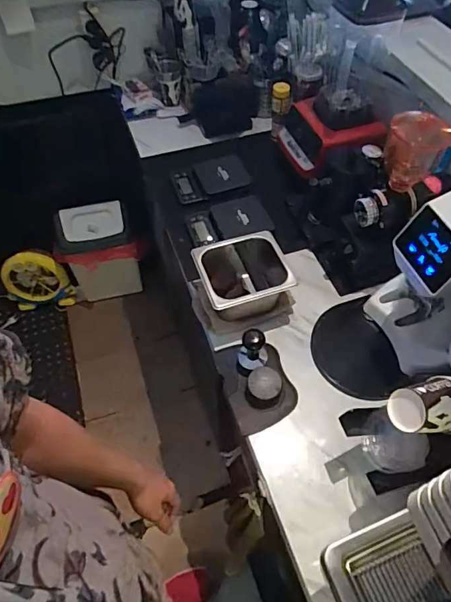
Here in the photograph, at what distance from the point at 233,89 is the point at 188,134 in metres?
0.177

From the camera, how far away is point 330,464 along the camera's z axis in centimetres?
77.5

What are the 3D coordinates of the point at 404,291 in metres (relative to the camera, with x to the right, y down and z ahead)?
(0.330, -0.018, 0.818)

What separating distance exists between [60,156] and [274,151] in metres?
0.710

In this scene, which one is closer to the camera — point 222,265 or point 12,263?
point 222,265

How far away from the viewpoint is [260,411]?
2.722 feet

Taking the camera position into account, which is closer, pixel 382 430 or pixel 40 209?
pixel 382 430

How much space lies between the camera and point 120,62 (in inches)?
50.82

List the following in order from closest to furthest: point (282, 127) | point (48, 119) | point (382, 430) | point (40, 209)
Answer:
point (382, 430) → point (282, 127) → point (48, 119) → point (40, 209)

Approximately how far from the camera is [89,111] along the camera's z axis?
4.495 feet

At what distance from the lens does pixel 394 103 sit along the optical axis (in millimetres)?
982

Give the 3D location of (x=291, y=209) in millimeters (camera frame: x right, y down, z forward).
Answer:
(163, -225, 1098)

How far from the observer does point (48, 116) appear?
135.8cm

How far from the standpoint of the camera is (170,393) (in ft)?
5.374

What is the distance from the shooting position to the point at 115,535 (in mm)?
457

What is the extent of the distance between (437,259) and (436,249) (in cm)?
1.4

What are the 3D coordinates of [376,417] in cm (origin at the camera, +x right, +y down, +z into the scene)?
(23.1, 17.8, 69.5)

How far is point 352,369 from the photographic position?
865 millimetres

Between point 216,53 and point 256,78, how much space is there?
14.4 cm

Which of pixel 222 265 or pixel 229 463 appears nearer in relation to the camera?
pixel 222 265

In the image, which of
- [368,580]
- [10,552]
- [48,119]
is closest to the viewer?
[10,552]

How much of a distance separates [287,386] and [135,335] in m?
0.990

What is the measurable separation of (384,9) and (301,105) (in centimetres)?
32.0
